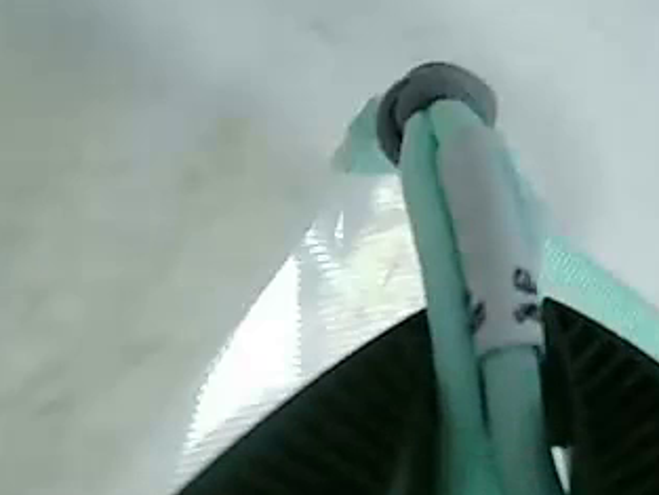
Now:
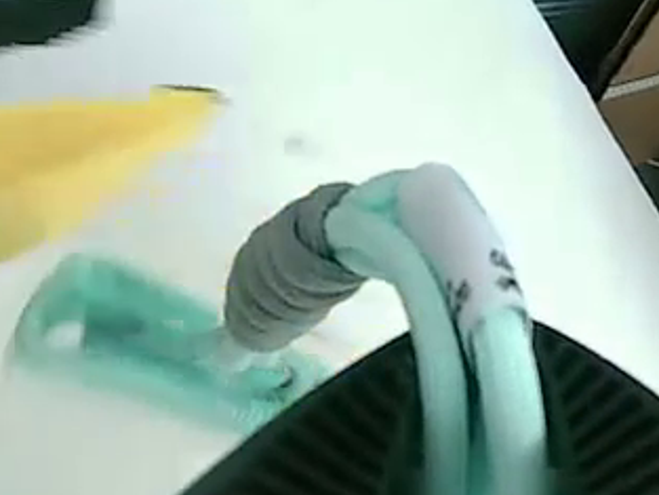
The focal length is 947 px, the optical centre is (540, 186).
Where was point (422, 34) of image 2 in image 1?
out of view
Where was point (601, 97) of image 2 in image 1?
out of view
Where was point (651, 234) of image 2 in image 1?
out of view
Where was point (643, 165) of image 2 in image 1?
out of view
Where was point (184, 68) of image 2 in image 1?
out of view
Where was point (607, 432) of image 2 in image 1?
on the gripper
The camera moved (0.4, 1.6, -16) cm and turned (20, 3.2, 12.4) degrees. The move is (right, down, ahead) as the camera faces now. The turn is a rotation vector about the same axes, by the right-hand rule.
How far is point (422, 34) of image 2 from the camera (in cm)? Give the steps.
In image 1: out of view, so can't triangulate
Depth: about 56.4 cm
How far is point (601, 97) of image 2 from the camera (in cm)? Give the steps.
In image 1: out of view, so can't triangulate
Depth: about 128.7 cm
